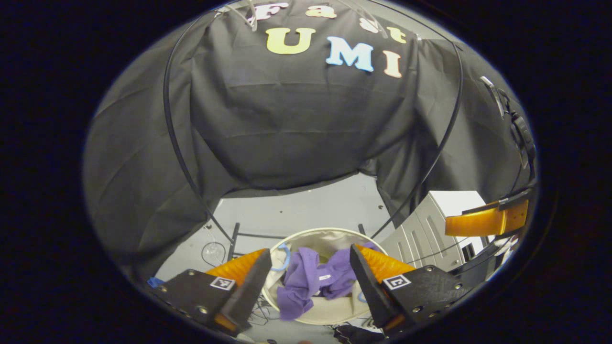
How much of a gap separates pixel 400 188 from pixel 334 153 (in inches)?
26.20

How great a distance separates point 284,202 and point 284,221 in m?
0.170

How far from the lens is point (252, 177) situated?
1.068 meters

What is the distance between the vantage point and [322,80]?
73.3cm

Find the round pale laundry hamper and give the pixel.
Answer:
[329,235]

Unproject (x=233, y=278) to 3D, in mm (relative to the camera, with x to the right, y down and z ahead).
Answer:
(-49, 81, 72)

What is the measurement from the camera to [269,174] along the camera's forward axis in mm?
1055

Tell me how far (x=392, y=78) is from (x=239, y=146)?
45.56 inches

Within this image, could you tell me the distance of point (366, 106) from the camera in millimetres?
861

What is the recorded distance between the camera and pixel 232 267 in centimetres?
8.9

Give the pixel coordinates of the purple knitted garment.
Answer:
[311,282]

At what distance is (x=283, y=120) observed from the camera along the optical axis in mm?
859

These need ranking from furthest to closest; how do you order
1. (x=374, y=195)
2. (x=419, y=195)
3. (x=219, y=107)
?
(x=374, y=195), (x=419, y=195), (x=219, y=107)

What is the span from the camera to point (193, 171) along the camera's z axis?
30.61 inches

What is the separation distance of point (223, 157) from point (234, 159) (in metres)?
0.082

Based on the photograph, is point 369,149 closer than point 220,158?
No

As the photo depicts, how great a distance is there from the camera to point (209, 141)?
0.828 meters

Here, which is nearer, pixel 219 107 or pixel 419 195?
pixel 219 107

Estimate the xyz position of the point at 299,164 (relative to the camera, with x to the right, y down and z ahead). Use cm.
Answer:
(-4.0, -7.9, 105.3)
